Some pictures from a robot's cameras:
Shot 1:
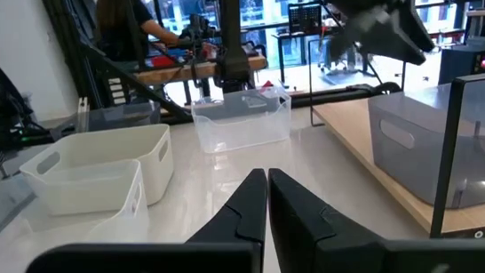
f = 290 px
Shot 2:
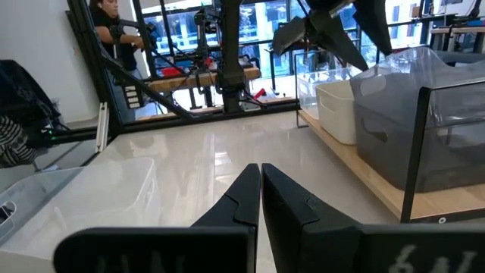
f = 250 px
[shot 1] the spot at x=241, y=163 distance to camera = 530 millimetres
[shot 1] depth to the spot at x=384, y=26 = 318 millimetres
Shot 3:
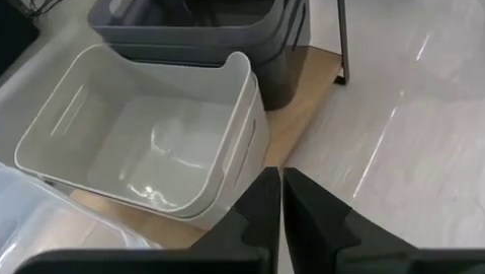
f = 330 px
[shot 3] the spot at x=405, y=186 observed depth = 322 millimetres
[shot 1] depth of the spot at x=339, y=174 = 453 millimetres
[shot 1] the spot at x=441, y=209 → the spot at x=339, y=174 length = 201 millimetres
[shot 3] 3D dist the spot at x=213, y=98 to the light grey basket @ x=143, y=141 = 94 millimetres
